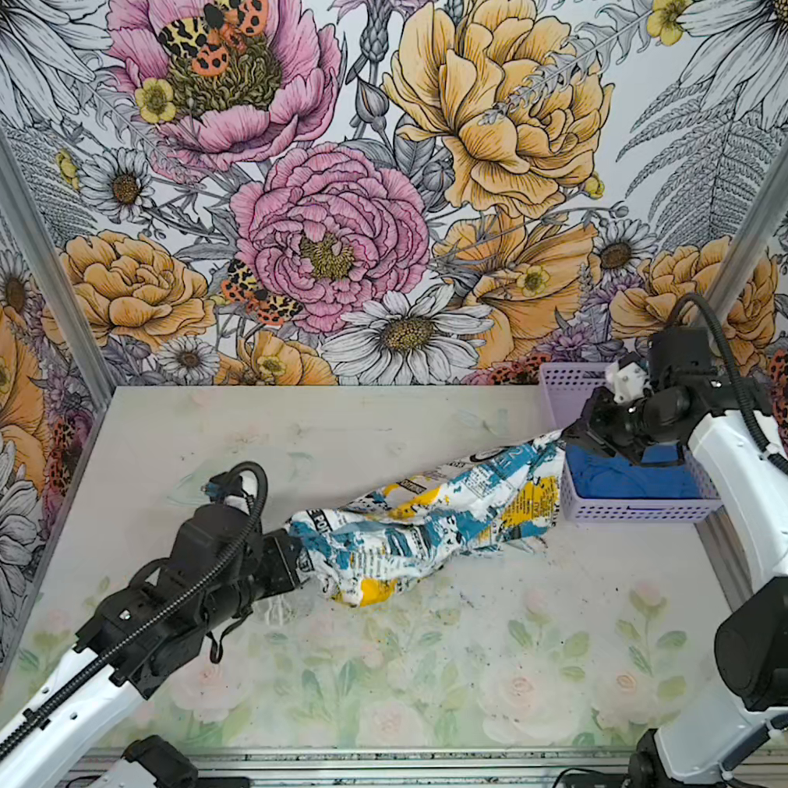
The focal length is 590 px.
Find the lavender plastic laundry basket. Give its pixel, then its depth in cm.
(570, 387), 120.7 cm
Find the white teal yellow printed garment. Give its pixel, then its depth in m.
(366, 548), 0.768 m
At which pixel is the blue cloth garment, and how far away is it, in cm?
(602, 473), 105.4 cm
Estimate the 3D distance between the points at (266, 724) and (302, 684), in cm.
7.1
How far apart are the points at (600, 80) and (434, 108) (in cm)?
23.4
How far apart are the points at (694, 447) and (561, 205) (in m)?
0.55
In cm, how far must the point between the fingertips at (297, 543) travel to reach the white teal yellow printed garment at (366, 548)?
9.2
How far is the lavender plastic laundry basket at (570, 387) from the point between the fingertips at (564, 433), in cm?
39.5
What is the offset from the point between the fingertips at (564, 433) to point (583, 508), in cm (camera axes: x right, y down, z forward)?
8.1, 12.3, 14.7
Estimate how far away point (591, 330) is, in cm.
116.6
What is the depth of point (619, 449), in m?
0.75
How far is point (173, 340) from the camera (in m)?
1.18
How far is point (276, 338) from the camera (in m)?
1.18
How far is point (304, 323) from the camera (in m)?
1.15
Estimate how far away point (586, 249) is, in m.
1.03
